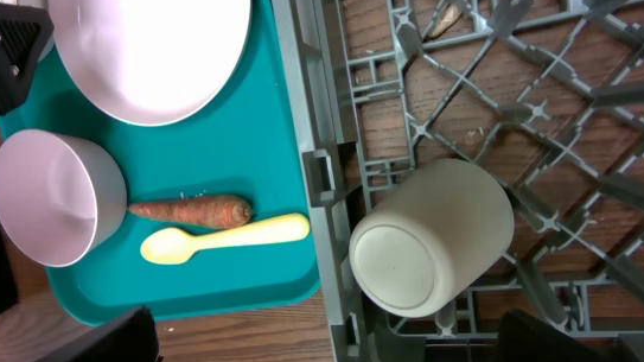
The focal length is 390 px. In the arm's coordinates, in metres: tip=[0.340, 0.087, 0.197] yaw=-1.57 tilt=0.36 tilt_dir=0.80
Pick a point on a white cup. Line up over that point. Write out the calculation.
White cup: pixel (429, 240)
Spot straight below the gripper: (377, 225)
Offset right in the image ≈ 0.025 m
Offset up in the image ≈ -0.003 m
Image right, in the arm's axes = (cos(yaw), sin(yaw)) = (cos(-1.57), sin(-1.57)) = (0.001, -1.000)
Image up, in the arm's axes = (-sin(yaw), cos(yaw)) = (1.000, 0.001)
Move = offset right * image right + offset up * image up = 0.025 * (0.001, -1.000) + (-0.003) * (1.000, 0.001) = (-0.003, -0.025) m
New position = tip + move = (0.340, 0.087) + (-0.003, -0.025) = (0.337, 0.062) m
Distance to move = sqrt((-0.003)^2 + (-0.025)^2) = 0.025 m
Lined up before the move (within 0.02 m)? 0.025 >= 0.02, so no
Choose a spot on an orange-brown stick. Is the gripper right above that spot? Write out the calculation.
Orange-brown stick: pixel (222, 211)
Spot straight below the gripper: (377, 225)
Offset right in the image ≈ -0.133 m
Offset up in the image ≈ -0.024 m (as if seen from straight overhead; perspective puts the point's pixel above the landing spot)
Image right, in the arm's axes = (cos(yaw), sin(yaw)) = (cos(-1.57), sin(-1.57)) = (0.001, -1.000)
Image up, in the arm's axes = (-sin(yaw), cos(yaw)) = (1.000, 0.001)
Move = offset right * image right + offset up * image up = -0.133 * (0.001, -1.000) + (-0.024) * (1.000, 0.001) = (-0.024, 0.133) m
New position = tip + move = (0.340, 0.087) + (-0.024, 0.133) = (0.316, 0.220) m
Distance to move = sqrt((-0.024)^2 + 0.133^2) = 0.135 m
Lined up (within 0.02 m)? 0.135 >= 0.02, so no
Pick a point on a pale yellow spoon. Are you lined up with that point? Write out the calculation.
Pale yellow spoon: pixel (171, 246)
Spot straight below the gripper: (377, 225)
Offset right in the image ≈ -0.192 m
Offset up in the image ≈ -0.062 m
Image right, in the arm's axes = (cos(yaw), sin(yaw)) = (cos(-1.57), sin(-1.57)) = (0.001, -1.000)
Image up, in the arm's axes = (-sin(yaw), cos(yaw)) = (1.000, 0.001)
Move = offset right * image right + offset up * image up = -0.192 * (0.001, -1.000) + (-0.062) * (1.000, 0.001) = (-0.062, 0.192) m
New position = tip + move = (0.340, 0.087) + (-0.062, 0.192) = (0.278, 0.279) m
Distance to move = sqrt((-0.062)^2 + 0.192^2) = 0.202 m
Lined up (within 0.02 m)? 0.202 >= 0.02, so no
